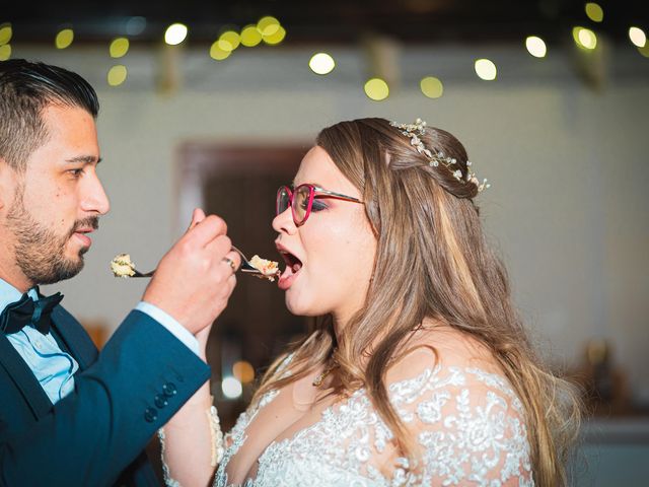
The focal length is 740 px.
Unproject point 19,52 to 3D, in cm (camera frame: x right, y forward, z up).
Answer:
(-232, 565, 146)

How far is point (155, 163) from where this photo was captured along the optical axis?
5949 millimetres

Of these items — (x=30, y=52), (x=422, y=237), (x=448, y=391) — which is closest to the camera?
(x=448, y=391)

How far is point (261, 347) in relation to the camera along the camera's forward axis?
643cm

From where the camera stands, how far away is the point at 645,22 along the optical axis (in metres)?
4.58

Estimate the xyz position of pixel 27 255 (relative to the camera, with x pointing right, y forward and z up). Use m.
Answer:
(-0.75, 1.87, -0.03)

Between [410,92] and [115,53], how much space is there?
8.49ft

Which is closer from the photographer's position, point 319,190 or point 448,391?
point 448,391

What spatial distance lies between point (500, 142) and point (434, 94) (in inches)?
25.6

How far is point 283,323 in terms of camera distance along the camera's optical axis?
6.68 m

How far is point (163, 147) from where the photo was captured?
5.96m

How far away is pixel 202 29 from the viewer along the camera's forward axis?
17.1 ft

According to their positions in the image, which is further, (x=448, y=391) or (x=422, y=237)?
(x=422, y=237)

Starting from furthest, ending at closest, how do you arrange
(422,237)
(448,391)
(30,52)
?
1. (30,52)
2. (422,237)
3. (448,391)

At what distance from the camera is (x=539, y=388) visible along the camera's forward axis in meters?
1.99

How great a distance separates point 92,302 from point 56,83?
13.7ft

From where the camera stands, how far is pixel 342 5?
193 inches

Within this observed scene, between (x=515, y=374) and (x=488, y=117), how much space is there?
4273 mm

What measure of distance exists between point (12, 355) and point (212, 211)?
4883 mm

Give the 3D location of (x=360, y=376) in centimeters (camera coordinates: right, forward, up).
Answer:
(10, 196, -35)

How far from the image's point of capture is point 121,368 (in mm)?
1441

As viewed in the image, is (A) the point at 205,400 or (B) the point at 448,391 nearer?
(B) the point at 448,391

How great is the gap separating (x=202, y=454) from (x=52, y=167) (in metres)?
0.94
